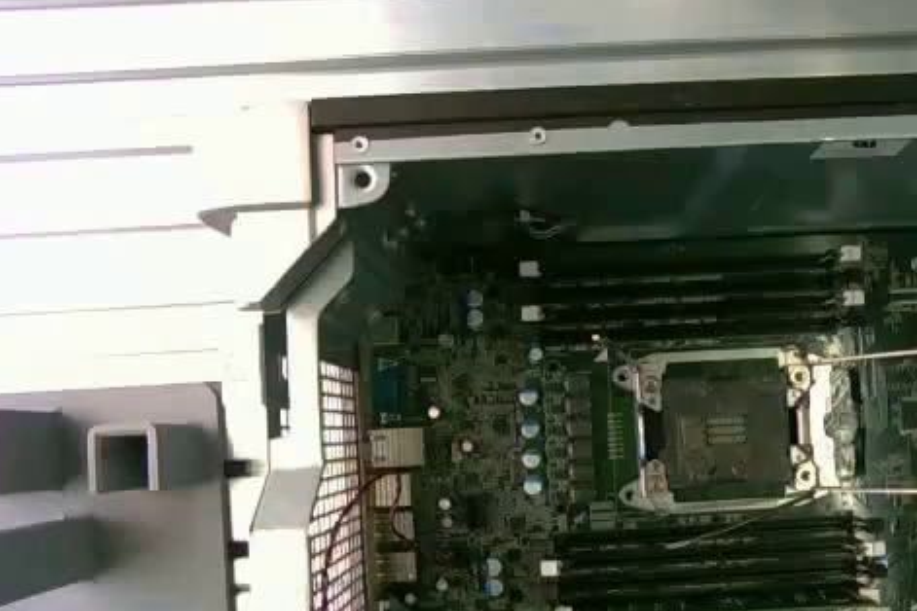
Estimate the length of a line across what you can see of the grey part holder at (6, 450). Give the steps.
Actual size ~ 3.7 cm
Edges: (9, 409), (9, 493)
Apparent size = 493 - 409 = 84 px
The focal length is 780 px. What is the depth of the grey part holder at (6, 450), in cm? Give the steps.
Distance = focal length * actual size / apparent size = 780 * 3.7 / 84 = 34.4 cm
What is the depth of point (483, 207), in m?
0.30
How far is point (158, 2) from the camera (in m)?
0.38
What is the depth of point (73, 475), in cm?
37.2
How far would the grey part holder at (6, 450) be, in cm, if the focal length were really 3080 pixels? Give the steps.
Distance = focal length * actual size / apparent size = 3080 * 3.7 / 84 = 135.7 cm
